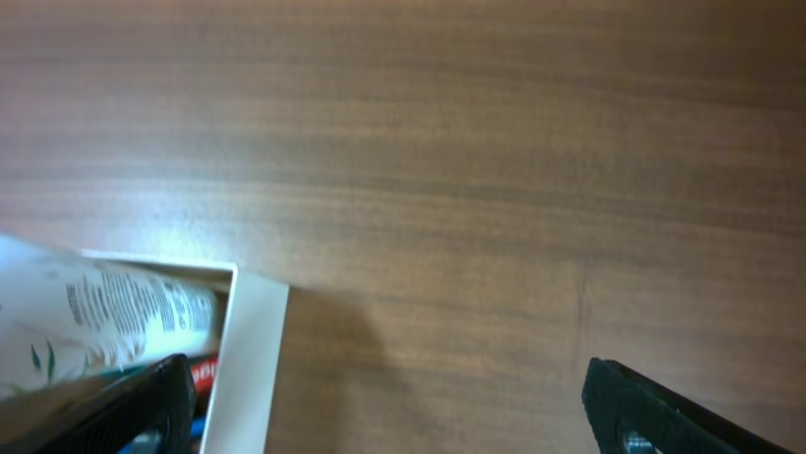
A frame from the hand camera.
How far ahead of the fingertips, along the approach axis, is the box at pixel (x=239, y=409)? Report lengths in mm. 129
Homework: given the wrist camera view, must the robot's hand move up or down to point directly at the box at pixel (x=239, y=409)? down
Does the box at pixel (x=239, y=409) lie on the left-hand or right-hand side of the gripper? left
